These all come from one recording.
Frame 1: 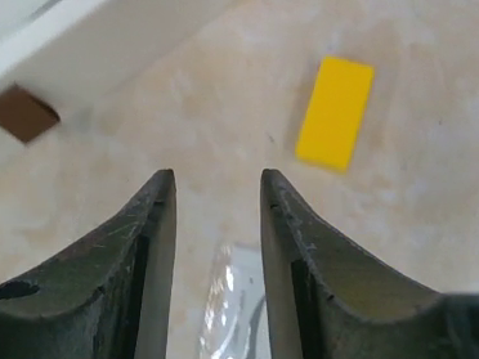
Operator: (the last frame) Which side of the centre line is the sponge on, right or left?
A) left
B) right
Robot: B) right
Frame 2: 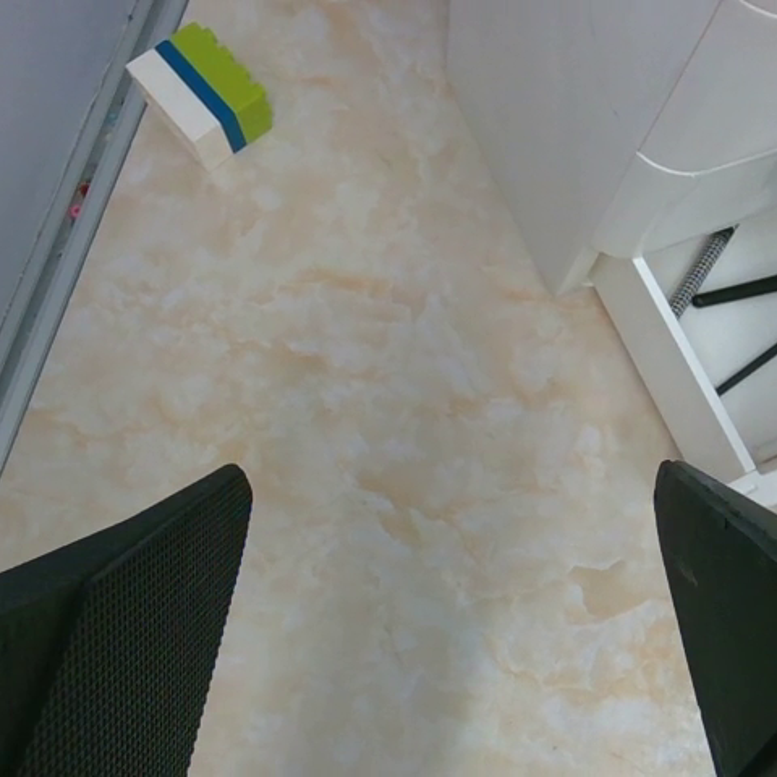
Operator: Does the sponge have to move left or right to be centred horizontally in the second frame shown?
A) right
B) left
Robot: A) right
